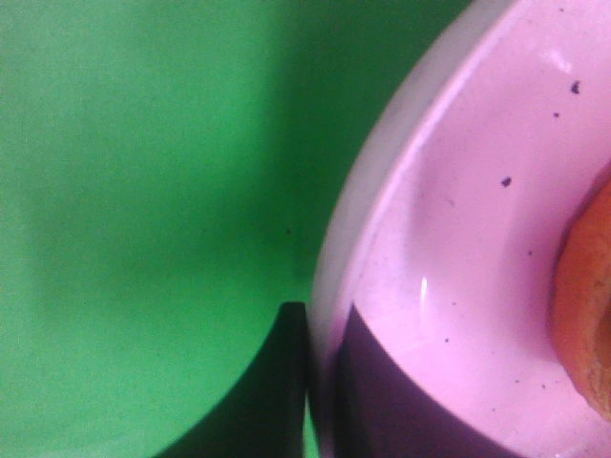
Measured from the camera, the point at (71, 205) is 0.121 m away.
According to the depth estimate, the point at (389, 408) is 0.072 m from the camera.
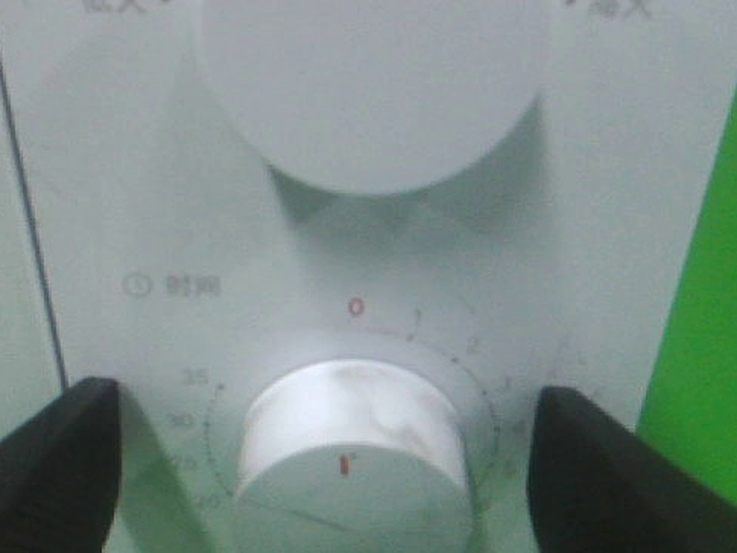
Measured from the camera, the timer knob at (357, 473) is 0.110 m away.
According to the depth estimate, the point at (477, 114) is 0.081 m from the camera.
